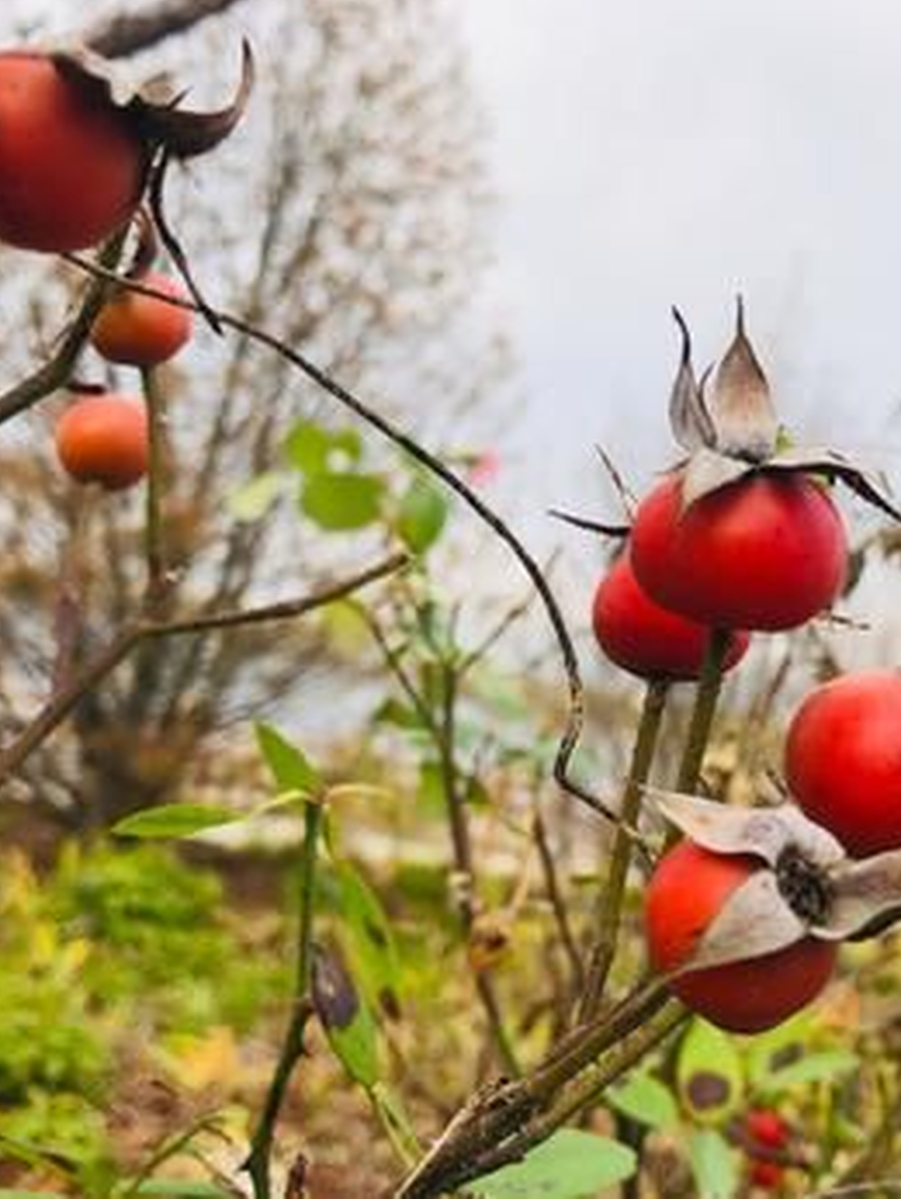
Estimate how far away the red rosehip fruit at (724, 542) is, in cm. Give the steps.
Edges: (628, 550), (847, 550)
True span ≈ 2.2 cm
Span in the image = 847 - 628 = 219 px
Focal length ≈ 1970 px
Distance from the camera = focal length × true span / span in the image = 1970 × 2.2 / 219 = 19.8 cm
